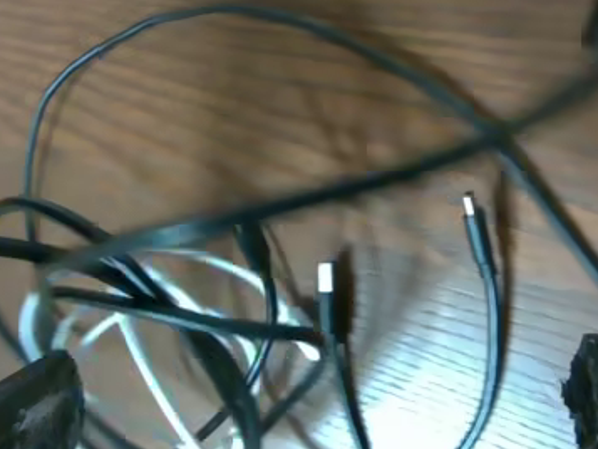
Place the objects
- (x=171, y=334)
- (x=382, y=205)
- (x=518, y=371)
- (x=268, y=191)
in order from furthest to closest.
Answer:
1. (x=171, y=334)
2. (x=268, y=191)
3. (x=382, y=205)
4. (x=518, y=371)

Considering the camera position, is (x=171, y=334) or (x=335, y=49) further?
(x=171, y=334)

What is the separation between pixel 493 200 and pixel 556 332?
53 mm

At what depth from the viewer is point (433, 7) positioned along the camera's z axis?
21.5 cm

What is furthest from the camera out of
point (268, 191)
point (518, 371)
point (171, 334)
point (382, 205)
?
point (171, 334)

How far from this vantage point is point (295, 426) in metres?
0.252

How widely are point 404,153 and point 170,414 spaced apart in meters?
0.162

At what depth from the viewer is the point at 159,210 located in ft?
0.961

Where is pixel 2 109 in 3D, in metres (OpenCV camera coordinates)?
(-0.200, -0.078, 0.366)

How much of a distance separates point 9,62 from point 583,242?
360 millimetres

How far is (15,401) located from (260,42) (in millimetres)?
213

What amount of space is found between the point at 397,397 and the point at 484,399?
3.6cm

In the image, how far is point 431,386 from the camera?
0.718 ft

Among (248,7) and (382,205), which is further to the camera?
(248,7)

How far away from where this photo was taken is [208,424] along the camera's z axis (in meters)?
0.274

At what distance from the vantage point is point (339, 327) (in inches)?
9.43

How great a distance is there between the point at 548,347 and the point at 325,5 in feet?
0.554

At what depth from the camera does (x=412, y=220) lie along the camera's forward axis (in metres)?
0.222

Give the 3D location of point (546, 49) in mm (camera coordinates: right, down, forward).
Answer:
(91, -64, 194)

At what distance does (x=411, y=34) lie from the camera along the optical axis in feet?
0.724

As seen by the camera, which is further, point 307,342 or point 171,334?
point 171,334

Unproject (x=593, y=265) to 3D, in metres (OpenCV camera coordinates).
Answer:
(0.103, 0.014, 0.187)

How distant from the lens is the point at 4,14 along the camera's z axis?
0.364 m
